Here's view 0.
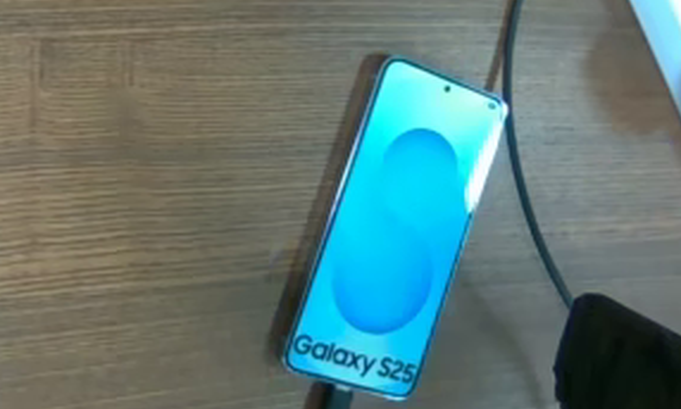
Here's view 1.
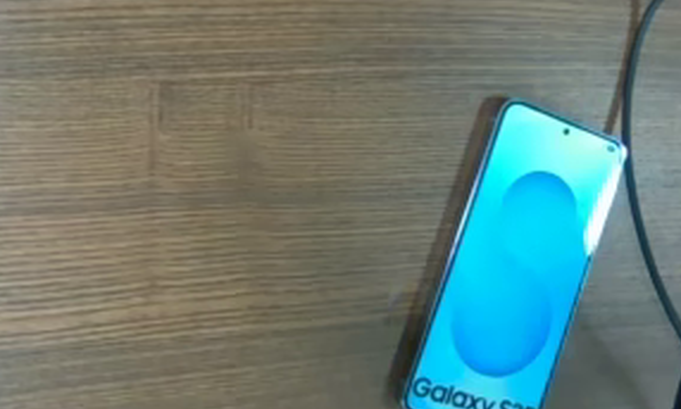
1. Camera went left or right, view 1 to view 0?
right
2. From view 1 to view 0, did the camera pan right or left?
right
